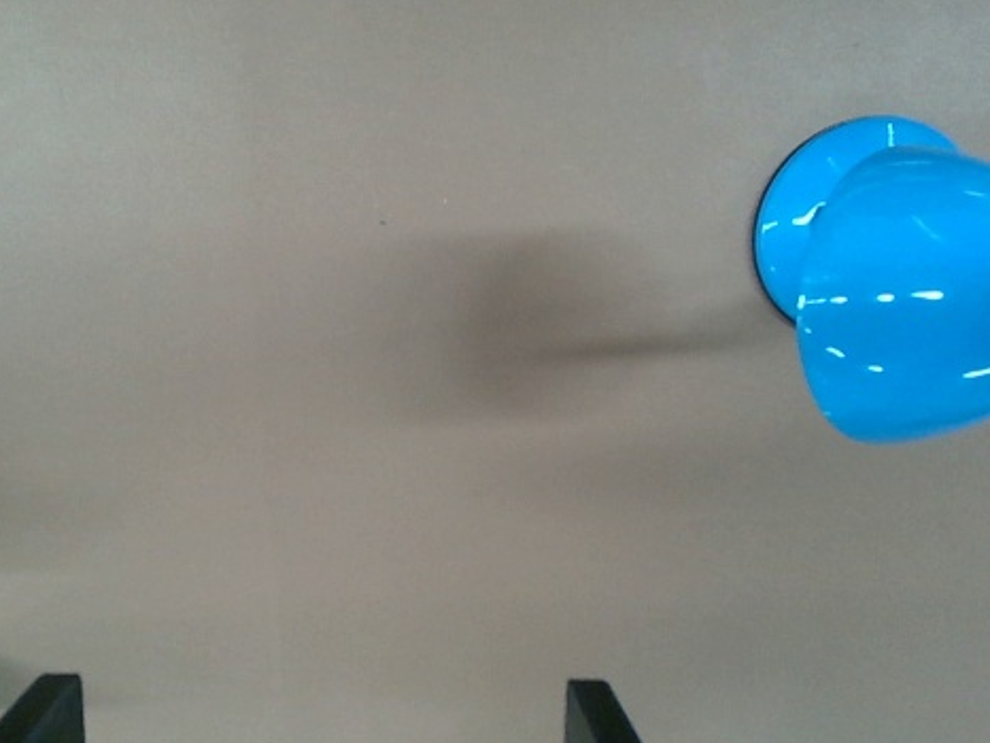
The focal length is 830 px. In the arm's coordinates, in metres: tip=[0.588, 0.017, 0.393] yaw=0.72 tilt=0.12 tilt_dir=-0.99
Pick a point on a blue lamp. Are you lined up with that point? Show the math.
Blue lamp: at (906, 255)
Spot straight below the gripper: (372, 350)
Offset right in the image ≈ 0.202 m
Offset up in the image ≈ 0.074 m
Image right, in the arm's axes = (cos(yaw), sin(yaw)) = (cos(0.72), sin(0.72)) = (0.752, 0.659)
Image up, in the arm's axes = (-sin(yaw), cos(yaw)) = (-0.659, 0.752)
Move = offset right · image right + offset up · image up = 0.202 · (0.752, 0.659) + 0.074 · (-0.659, 0.752) = (0.103, 0.189) m
Target = tip + move = (0.588, 0.017) + (0.103, 0.189) = (0.691, 0.206) m
Length of the move = √(0.103² + 0.189²) = 0.215 m
Lined up (within 0.02 m)? 0.215 ≥ 0.02, so no
